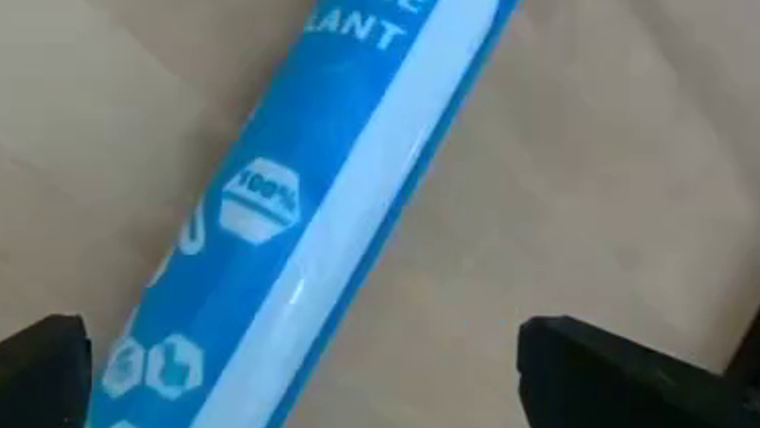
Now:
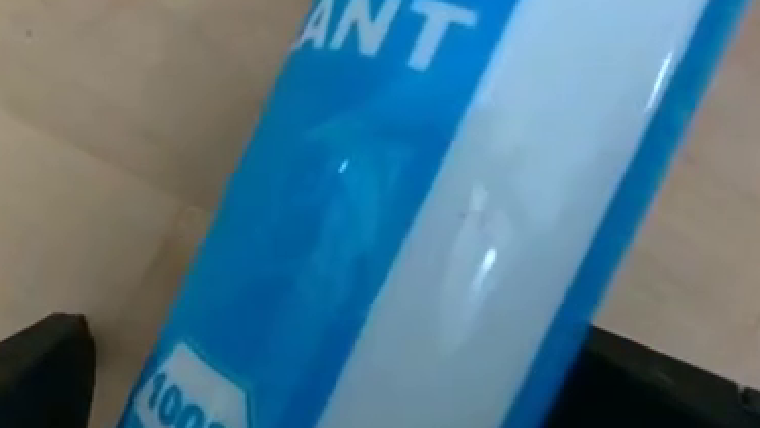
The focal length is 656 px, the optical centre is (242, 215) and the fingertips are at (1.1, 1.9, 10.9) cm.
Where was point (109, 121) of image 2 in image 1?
[178, 50]
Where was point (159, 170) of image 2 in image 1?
[201, 83]
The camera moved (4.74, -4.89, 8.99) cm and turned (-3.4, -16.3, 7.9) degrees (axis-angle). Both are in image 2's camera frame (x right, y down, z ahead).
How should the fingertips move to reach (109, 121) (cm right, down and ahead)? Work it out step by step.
Same point in image 1: (178, 50)
Lens distortion: small
Without the rotation = (178, 50) rotated by (3.4, 16.3, -7.9) degrees = (341, 4)
Parallax in x = 341 - 109 = 232 px
Pixels from centre = 341 - 242 = 99 px
Depth = (focal length * move right - pixels from centre * move ahead) / parallax = (656 * 4.74 - 99 * 8.99) / 232 = (3109.44 - 890.01) / 232 = 2219.43 / 232 = 9.6 cm
Right of the camera = (x - centre x) * depth / focal length = (109 - 242) * 9.6 / 656 = -1.9 cm
Down from the camera = (y - centre y) * depth / focal length = (121 - 215) * 9.6 / 656 = -1.4 cm
Offset = (right, down, depth) - fingertips = (-1.9, -1.4, 9.6) - (1.1, 1.9, 10.9) = (-3.0, -3.3, -1.3) cm
Between the fingers? no
